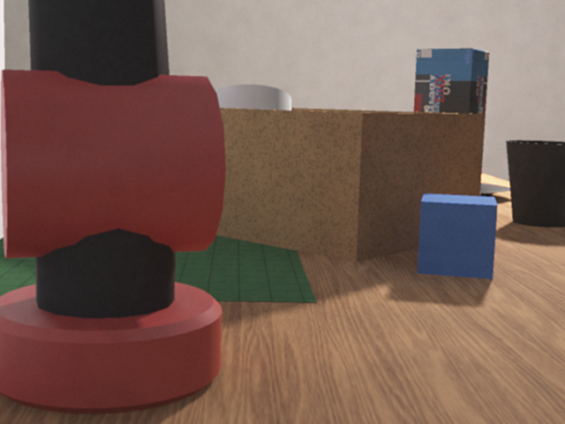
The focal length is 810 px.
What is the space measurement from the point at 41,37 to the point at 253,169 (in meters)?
0.388

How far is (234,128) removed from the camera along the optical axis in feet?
2.429

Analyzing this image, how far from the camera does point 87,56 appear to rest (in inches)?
13.44

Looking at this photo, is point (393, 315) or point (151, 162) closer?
point (151, 162)

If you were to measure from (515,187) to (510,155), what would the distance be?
0.116ft

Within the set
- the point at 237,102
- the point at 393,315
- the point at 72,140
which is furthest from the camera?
the point at 237,102

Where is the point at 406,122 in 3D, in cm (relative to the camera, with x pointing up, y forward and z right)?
(7.6, 69.2, 10.5)

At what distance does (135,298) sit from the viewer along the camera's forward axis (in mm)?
348

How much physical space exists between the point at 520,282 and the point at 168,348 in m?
0.352

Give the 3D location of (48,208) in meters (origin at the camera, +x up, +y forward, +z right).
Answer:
(0.002, 0.322, -0.093)

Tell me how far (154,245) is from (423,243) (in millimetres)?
315

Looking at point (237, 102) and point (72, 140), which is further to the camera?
point (237, 102)

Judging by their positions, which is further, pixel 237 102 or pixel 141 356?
pixel 237 102

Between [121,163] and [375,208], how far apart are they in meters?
0.374

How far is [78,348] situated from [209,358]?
0.062 metres

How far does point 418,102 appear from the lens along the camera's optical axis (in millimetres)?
997

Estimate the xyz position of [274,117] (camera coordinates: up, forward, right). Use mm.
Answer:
(83, 707, -7)

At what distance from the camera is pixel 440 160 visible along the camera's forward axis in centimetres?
74.0

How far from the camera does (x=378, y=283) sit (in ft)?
1.919

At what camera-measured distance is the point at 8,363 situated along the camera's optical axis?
0.332m

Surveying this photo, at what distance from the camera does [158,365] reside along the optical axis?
1.090ft

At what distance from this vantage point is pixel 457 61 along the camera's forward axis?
968mm

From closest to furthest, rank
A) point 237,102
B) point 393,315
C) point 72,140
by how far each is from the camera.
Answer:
1. point 72,140
2. point 393,315
3. point 237,102
